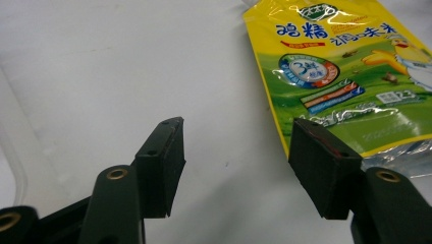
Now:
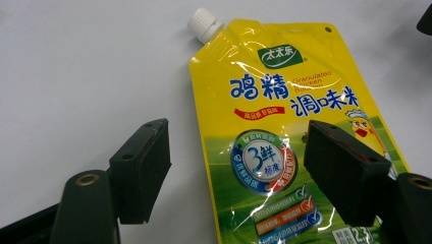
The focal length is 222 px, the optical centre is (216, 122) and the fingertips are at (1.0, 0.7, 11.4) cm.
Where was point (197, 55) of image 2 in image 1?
[247, 12]
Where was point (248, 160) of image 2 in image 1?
[294, 68]
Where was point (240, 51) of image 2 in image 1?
[283, 9]
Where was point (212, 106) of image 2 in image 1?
[262, 37]
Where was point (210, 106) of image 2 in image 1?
[260, 37]
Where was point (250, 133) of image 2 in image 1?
[294, 55]
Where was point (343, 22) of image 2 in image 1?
out of view
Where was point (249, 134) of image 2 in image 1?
[294, 55]
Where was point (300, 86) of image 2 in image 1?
[338, 29]
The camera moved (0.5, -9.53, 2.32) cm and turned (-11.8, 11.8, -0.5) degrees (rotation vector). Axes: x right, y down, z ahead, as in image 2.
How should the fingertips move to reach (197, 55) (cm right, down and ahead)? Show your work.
Match in image 1: (247, 12)
Lens distortion: small
Corrected for the turn = (247, 12) rotated by (11.8, -11.8, 0.5) degrees = (203, -51)
Parallax in y = -51 - 55 = -106 px
Pixels from centre = -51 - 122 = -173 px
Depth = (focal length · move down - pixels from centre · move ahead) / parallax = (222 · (-9.53) - (-173) · 2.32) / (-106) = (-2115.66 - (-401.36)) / (-106) = -1714.3 / (-106) = 16.2 cm
Right of the camera = (x - centre x) · depth / focal length = (197 - 216) · 16.2 / 222 = -1.4 cm
Down from the camera = (y - centre y) · depth / focal length = (55 - 122) · 16.2 / 222 = -4.9 cm
From the fingertips = (right, down, depth) - fingertips = (-1.4, -4.9, 16.2) - (1.0, 0.7, 11.4) = (-2.4, -5.6, 4.8) cm
Between the fingers? no
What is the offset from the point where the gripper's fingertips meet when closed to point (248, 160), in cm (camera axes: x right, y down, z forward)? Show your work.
Match in image 1: (294, 68)
Lens distortion: small
Corrected for the turn = (294, 68) rotated by (11.8, -11.8, 0.5) degrees = (250, 21)
Parallax in y = 21 - 160 = -139 px
Pixels from centre = 21 - 122 = -101 px
Depth = (focal length · move down - pixels from centre · move ahead) / parallax = (222 · (-9.53) - (-101) · 2.32) / (-139) = (-2115.66 - (-234.32)) / (-139) = -1881.34 / (-139) = 13.5 cm
Right of the camera = (x - centre x) · depth / focal length = (248 - 216) · 13.5 / 222 = 1.9 cm
Down from the camera = (y - centre y) · depth / focal length = (160 - 122) · 13.5 / 222 = 2.3 cm
From the fingertips = (right, down, depth) - fingertips = (1.9, 2.3, 13.5) - (1.0, 0.7, 11.4) = (0.9, 1.6, 2.1) cm
Between the fingers? no
